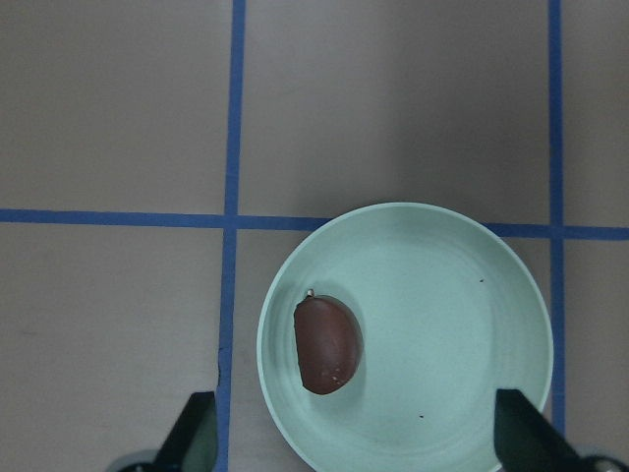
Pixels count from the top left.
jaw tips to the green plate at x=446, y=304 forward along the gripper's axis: 0.168 metres
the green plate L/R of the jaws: right
